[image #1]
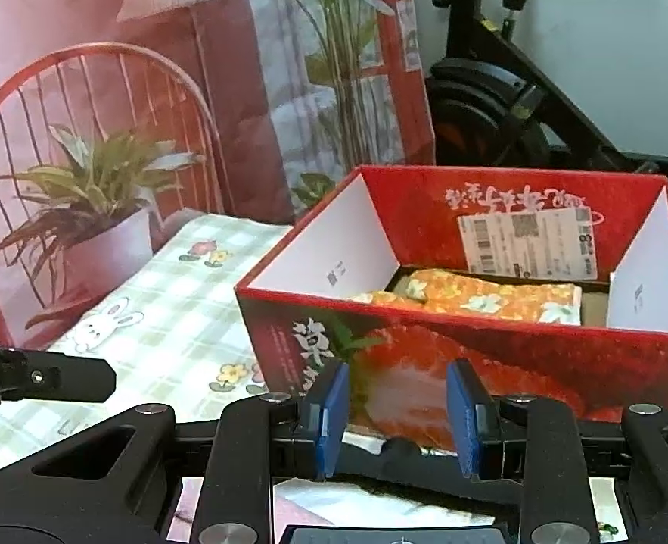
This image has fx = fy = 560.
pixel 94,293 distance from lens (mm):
760
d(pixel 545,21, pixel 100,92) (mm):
1070
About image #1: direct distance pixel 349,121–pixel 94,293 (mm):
549
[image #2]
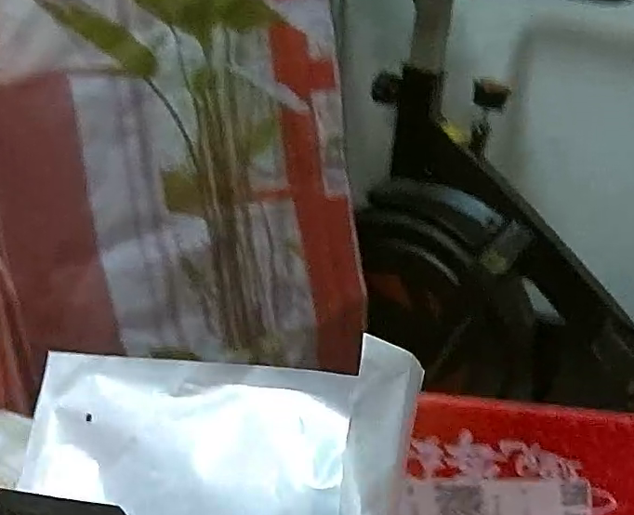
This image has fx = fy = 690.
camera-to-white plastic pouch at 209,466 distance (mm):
170
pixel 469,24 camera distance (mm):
1221
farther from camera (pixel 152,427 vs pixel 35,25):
pixel 35,25
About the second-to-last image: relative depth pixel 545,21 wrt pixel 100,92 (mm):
549
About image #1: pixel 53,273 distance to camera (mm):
705
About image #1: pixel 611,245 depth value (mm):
479
